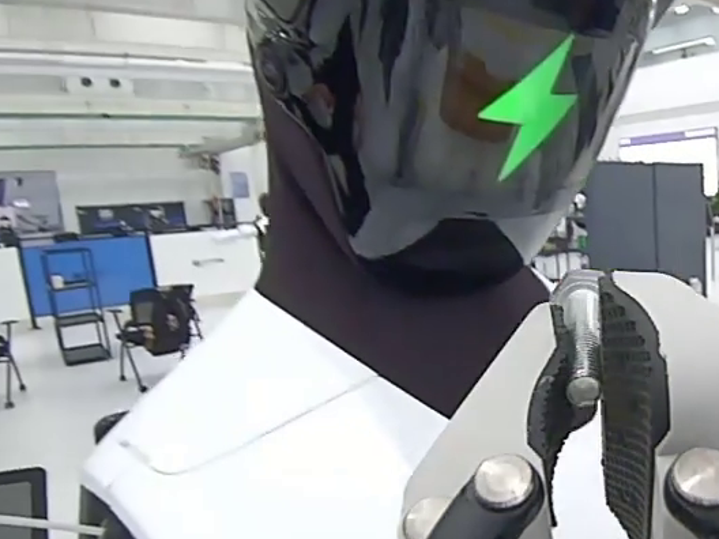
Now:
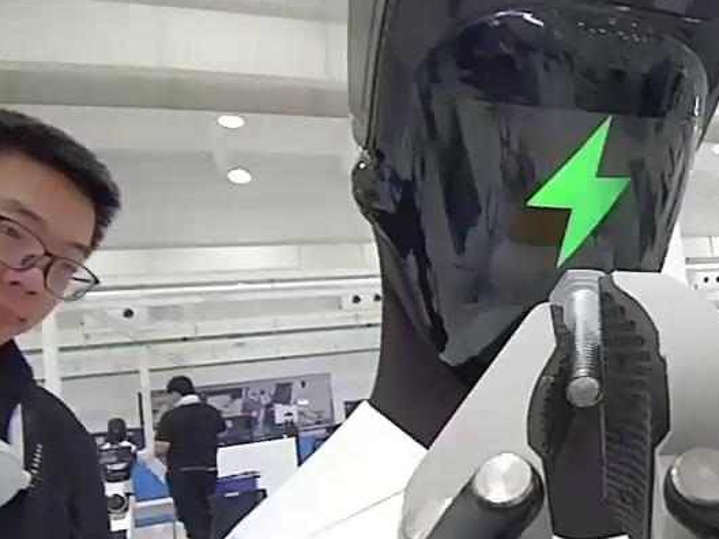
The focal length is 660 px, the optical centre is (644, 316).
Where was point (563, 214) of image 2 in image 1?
[511, 128]
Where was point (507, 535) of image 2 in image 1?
on the gripper
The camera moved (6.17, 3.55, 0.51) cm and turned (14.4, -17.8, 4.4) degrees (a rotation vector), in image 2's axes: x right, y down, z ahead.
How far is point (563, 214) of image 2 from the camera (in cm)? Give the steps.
Same point in image 1: (511, 128)
Lens distortion: small
With the camera's turn undone = (511, 128) rotated by (-14.4, 17.8, -4.4) degrees = (713, 304)
Parallax in x = 713 - 563 = 150 px
Pixels from centre = 713 - 644 = 69 px
Depth = (focal length × move right - pixels from centre × move ahead) / parallax = (660 × 6.17 - 69 × 0.51) / 150 = (4072.2 - 35.19) / 150 = 4037.01 / 150 = 26.9 cm
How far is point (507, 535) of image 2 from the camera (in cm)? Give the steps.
Same point in image 1: it moves with the camera, so can't triangulate
Depth by eye ≈ 8.3 cm
